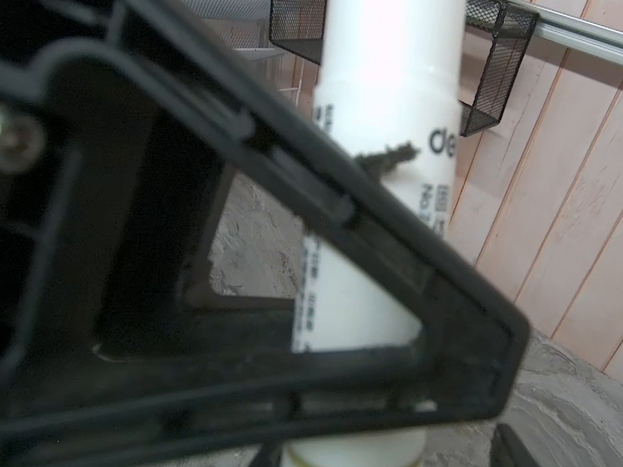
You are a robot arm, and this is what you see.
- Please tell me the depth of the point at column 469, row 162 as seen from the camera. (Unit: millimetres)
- That's 596 millimetres.
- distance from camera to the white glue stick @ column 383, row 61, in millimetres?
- 60 millimetres, roughly.
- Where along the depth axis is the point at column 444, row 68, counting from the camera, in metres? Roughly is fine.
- It's 0.06 metres away.
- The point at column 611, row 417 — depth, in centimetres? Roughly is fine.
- The depth is 46 centimetres.
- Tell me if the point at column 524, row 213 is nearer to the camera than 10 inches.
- No
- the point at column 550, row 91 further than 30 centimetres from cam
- Yes
